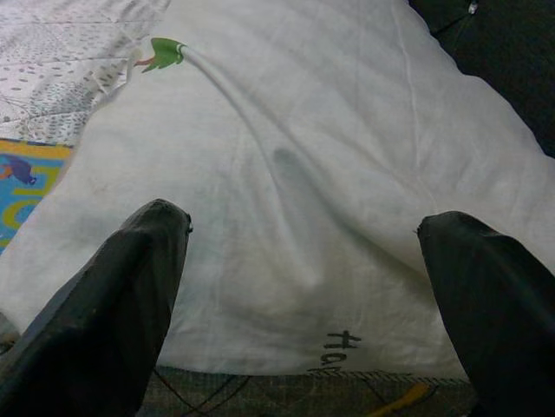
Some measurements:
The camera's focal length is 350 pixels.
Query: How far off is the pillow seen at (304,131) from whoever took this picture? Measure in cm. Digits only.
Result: 19.0
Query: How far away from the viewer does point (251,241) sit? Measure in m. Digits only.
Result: 0.185
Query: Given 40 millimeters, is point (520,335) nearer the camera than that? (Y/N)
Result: N
